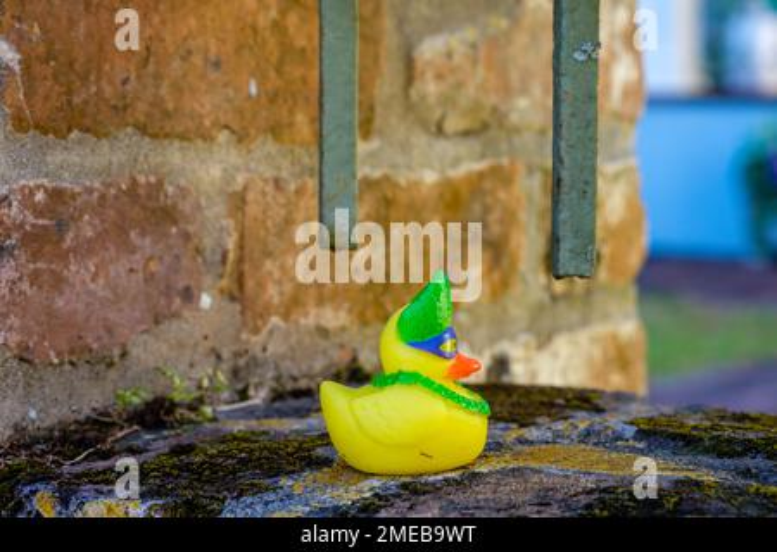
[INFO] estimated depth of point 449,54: 0.719 metres.
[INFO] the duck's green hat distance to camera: 0.537 metres.
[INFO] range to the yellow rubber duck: 0.528 metres.
